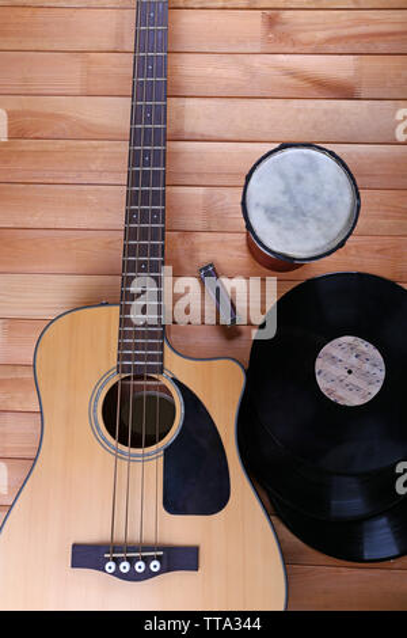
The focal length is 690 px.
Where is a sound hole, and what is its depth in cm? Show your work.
Location: (139, 411)
Endpoints: (102, 410), (174, 413)
Apparent span = √((174 − 102)² + (413 − 410)²) = 72 px
True span ≈ 10.4 cm
Distance from the camera = focal length × true span ÷ apparent span = 690 × 10.4 ÷ 72 = 99.7 cm
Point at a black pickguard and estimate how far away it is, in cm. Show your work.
Location: (196, 463)
Endpoints: (190, 390), (197, 515)
Apparent span = √((197 − 190)² + (515 − 390)²) = 125 px
True span ≈ 17.3 cm
Distance from the camera = focal length × true span ÷ apparent span = 690 × 17.3 ÷ 125 = 95.5 cm
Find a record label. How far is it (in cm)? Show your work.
Location: (349, 371)
Endpoints: (320, 350), (379, 390)
Apparent span = √((379 − 320)² + (390 − 350)²) = 71 px
True span ≈ 10.1 cm
Distance from the camera = focal length × true span ÷ apparent span = 690 × 10.1 ÷ 71 = 98.2 cm
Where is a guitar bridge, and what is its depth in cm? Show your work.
Location: (134, 559)
Endpoints: (71, 559), (197, 562)
Apparent span = √((197 − 71)² + (562 − 559)²) = 126 px
True span ≈ 17.1 cm
Distance from the camera = focal length × true span ÷ apparent span = 690 × 17.1 ÷ 126 = 93.6 cm
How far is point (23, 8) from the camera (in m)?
1.230
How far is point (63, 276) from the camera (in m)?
1.176
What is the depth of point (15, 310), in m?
1.173
